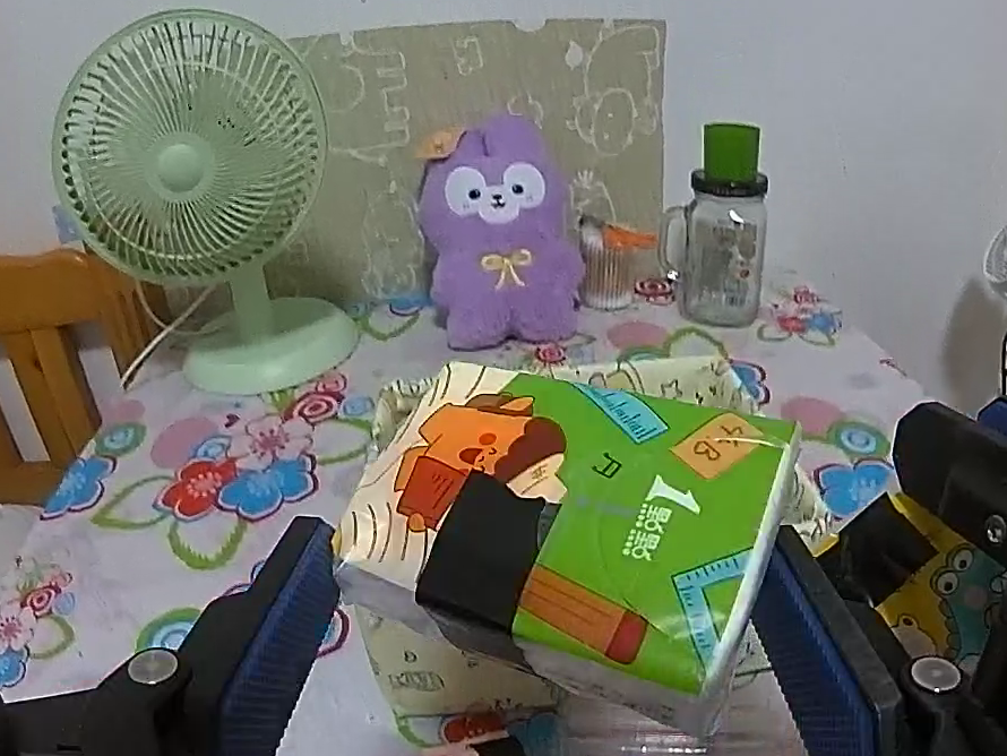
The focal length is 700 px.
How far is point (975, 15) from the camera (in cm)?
66.7
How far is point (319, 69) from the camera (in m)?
0.627
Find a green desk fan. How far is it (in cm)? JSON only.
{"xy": [189, 129], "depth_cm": 42.6}
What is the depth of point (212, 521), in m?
0.417
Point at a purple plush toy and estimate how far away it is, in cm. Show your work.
Position in the image: (497, 202)
Opposite edges: (429, 242), (566, 222)
Size in the image = √((566 - 429)² + (242 - 222)²) = 138 px
Physical size ≈ 12.5 cm
Depth = focal length · physical size / size in the image = 700 · 12.5 / 138 = 63.4 cm
